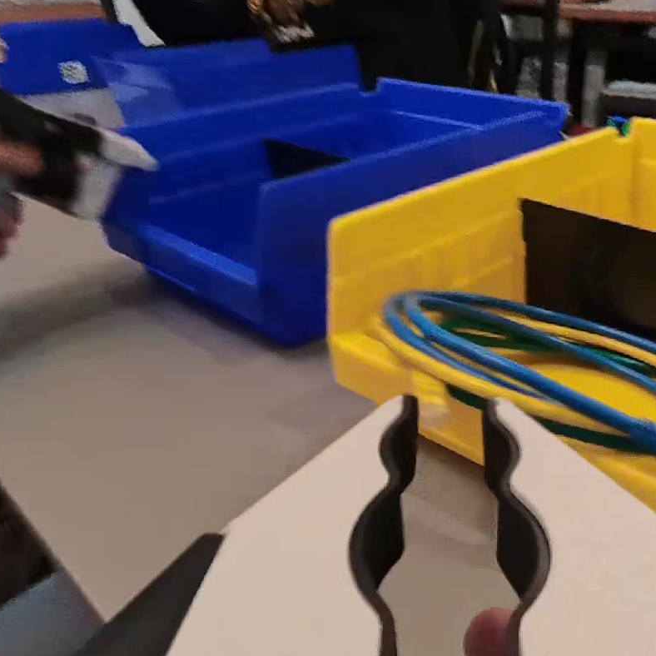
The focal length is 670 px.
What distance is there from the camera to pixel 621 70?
2.95 meters

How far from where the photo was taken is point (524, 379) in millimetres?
231

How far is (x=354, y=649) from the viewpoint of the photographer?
72 mm

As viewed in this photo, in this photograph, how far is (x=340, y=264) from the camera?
0.33 m

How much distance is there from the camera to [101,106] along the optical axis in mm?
1427

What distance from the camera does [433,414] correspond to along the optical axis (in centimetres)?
29.0

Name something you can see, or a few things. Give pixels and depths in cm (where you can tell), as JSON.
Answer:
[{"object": "coiled ethernet cords", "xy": [566, 364]}, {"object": "yellow bin", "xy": [393, 243], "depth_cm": 34.7}]

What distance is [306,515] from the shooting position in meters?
0.10

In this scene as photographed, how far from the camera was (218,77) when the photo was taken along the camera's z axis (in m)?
0.96
